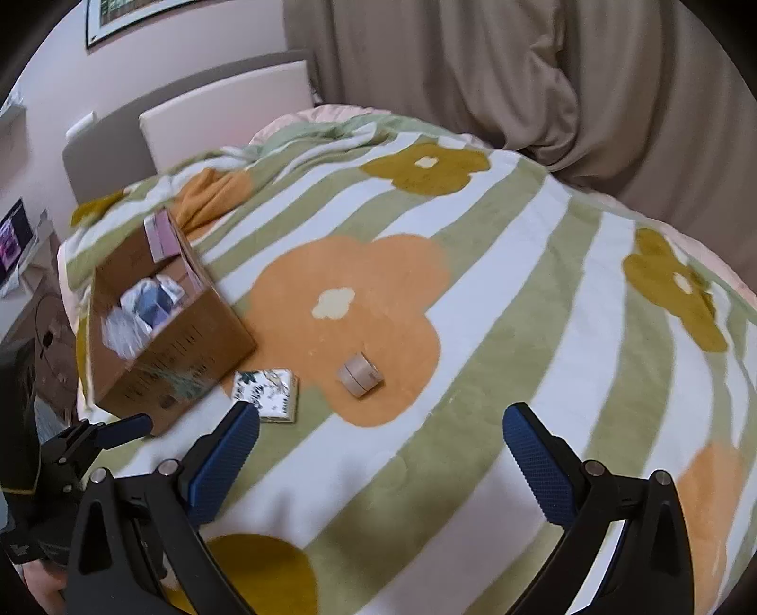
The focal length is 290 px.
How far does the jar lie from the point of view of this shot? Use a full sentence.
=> In camera coordinates, the jar has a depth of 9.7 in.
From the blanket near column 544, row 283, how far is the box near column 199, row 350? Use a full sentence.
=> The distance from the blanket to the box is 15.4 in.
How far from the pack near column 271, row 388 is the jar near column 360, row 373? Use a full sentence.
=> The jar and the pack are 3.3 in apart.
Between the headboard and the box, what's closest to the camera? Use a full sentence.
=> When the headboard and the box are compared by distance to the camera, the closer is the box.
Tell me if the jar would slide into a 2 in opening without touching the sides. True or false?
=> true
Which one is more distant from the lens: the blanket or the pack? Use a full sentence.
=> Between the pack and the blanket, the one that lies farther from the camera is the blanket.
